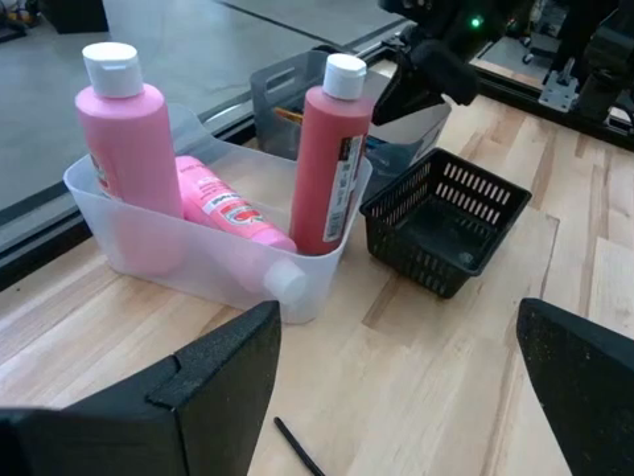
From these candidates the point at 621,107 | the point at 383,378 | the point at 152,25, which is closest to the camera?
the point at 383,378

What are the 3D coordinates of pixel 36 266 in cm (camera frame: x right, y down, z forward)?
(-20.6, 2.1, 33.6)

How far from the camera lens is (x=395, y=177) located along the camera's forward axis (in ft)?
1.271

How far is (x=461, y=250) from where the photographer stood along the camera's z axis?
1.319ft

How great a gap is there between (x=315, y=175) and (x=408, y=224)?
0.466 ft

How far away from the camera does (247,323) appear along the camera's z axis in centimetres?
9.3

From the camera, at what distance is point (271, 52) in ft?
9.324

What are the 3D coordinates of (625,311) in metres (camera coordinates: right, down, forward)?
(0.287, 0.068, 0.367)

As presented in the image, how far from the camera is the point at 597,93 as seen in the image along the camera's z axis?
2.016ft

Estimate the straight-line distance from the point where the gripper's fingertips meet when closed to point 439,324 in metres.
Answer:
0.245

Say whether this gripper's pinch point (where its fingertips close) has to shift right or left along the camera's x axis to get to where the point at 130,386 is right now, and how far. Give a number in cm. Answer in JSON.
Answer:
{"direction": "left", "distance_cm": 5.0}

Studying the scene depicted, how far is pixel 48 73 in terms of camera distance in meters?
2.316

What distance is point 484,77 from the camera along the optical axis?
727 mm

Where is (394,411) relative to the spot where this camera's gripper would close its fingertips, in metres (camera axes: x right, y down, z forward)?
(0.030, 0.095, 0.171)

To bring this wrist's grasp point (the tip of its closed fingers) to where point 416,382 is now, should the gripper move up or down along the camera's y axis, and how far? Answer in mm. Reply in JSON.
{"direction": "down", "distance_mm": 82}

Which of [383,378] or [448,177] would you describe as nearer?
[383,378]

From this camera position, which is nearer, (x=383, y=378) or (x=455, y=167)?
(x=383, y=378)

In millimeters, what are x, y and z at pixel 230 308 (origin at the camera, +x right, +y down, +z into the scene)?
(-64, 53, 329)

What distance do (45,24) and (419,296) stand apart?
3.176m

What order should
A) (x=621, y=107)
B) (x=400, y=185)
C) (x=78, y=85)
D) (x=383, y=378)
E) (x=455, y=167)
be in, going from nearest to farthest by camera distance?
1. (x=383, y=378)
2. (x=400, y=185)
3. (x=455, y=167)
4. (x=621, y=107)
5. (x=78, y=85)

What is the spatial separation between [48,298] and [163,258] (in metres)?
0.087

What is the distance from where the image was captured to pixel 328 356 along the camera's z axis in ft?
1.001

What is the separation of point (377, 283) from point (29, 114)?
2216 mm

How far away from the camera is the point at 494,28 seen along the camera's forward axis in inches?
14.60

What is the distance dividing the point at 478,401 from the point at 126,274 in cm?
27.8

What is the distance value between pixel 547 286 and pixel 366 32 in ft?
11.259

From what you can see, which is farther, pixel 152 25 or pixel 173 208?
pixel 152 25
